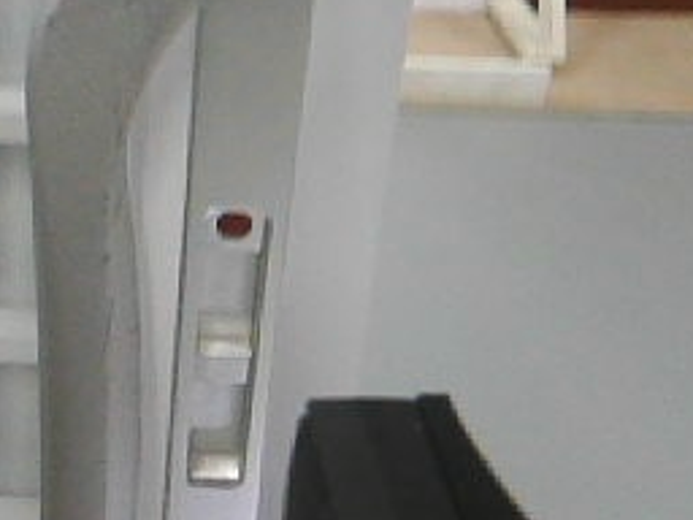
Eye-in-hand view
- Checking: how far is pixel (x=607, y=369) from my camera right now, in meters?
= 1.986
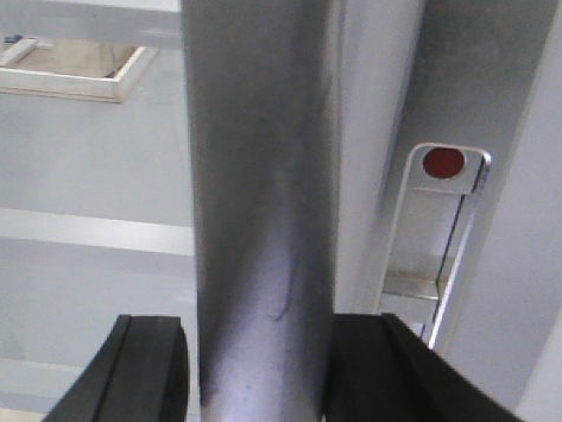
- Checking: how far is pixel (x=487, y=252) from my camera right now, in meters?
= 0.211
